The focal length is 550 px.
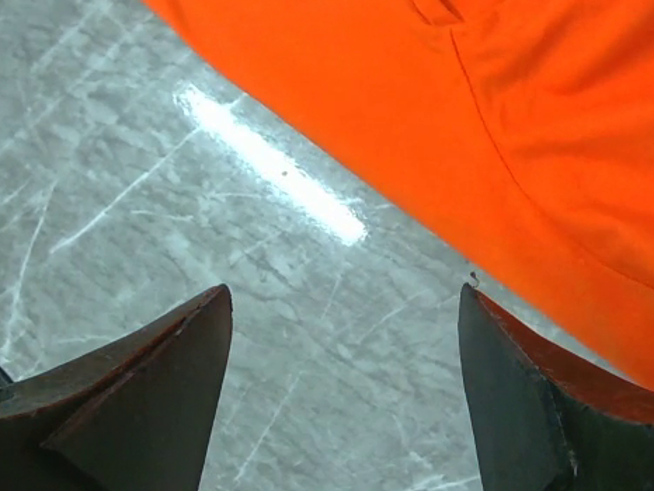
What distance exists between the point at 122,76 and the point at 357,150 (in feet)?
0.537

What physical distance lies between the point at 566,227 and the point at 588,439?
0.628 feet

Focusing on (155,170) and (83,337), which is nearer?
(155,170)

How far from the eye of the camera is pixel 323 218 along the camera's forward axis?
0.293m

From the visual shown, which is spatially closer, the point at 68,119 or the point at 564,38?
the point at 564,38

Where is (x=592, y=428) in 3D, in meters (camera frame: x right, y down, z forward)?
(0.030, 0.021, 0.061)

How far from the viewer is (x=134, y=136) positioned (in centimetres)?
33.8

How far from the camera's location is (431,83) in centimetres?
24.7

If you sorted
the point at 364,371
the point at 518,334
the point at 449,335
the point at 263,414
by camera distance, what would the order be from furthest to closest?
the point at 263,414 > the point at 364,371 > the point at 449,335 > the point at 518,334

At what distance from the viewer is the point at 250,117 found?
0.303 meters

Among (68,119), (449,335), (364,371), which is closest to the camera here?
(449,335)

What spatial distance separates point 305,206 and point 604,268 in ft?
0.491

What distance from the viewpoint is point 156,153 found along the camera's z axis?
0.332 meters

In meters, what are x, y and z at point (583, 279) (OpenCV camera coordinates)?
(0.112, 0.015, 0.235)

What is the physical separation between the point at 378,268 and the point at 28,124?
257 mm

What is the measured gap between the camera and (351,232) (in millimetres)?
287

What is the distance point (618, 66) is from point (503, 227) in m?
0.081

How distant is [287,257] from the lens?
0.998 feet

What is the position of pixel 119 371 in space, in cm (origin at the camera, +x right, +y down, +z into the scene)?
(-3.3, 2.0, 9.2)

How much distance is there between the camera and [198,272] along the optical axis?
33.0 cm

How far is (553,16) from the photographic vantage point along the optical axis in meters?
0.213

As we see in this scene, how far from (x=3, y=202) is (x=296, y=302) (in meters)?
0.232
